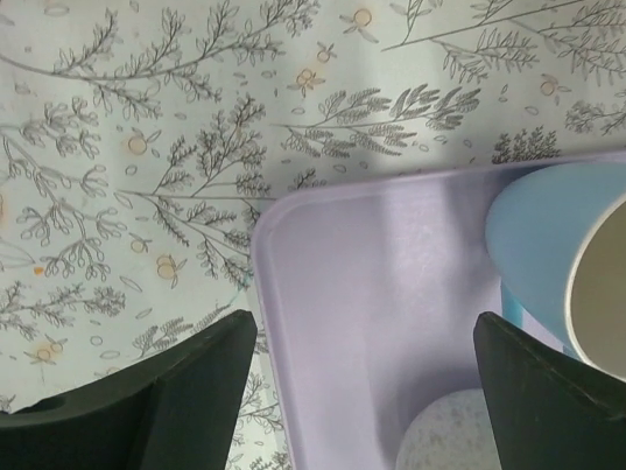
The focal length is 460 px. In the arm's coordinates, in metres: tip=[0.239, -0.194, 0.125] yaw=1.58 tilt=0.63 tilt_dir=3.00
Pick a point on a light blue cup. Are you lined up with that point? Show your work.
Light blue cup: at (619, 327)
Going straight down, the gripper lands at: (346, 247)
Gap right in the picture ≈ 0.118 m
Gap up in the picture ≈ -0.023 m
Picture right, in the arm's axes = (cos(yaw), sin(yaw)) = (cos(1.58), sin(1.58)) = (-0.009, 1.000)
Picture up, in the arm's axes = (-sin(yaw), cos(yaw)) = (-1.000, -0.009)
Move = gap right × picture right + gap up × picture up = 0.118 × (-0.009, 1.000) + (-0.023) × (-1.000, -0.009) = (0.022, 0.118) m
Goal = tip + move = (0.239, -0.194) + (0.022, 0.118) = (0.261, -0.076) m
Length of the move = √(0.022² + 0.118²) = 0.120 m
Lined up (within 0.02 m)? 0.120 ≥ 0.02, so no
